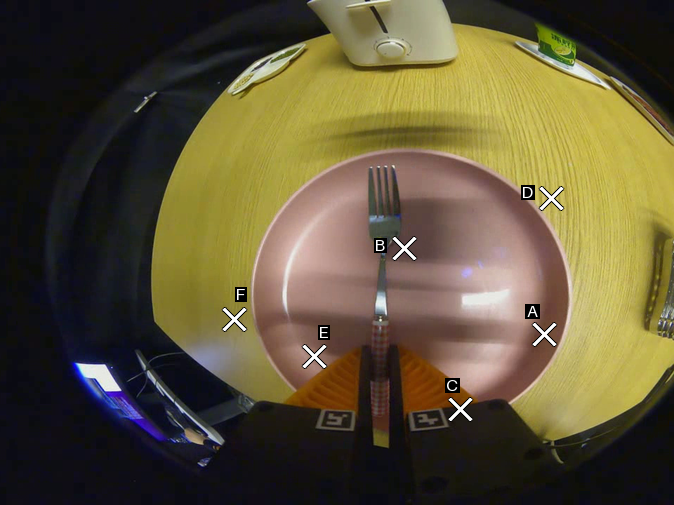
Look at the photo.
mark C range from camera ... 5.4 cm
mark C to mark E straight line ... 12.2 cm
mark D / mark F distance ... 30.5 cm
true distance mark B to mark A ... 11.4 cm
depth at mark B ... 14.1 cm
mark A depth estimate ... 8.8 cm
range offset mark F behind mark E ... 5.6 cm
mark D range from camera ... 10.4 cm
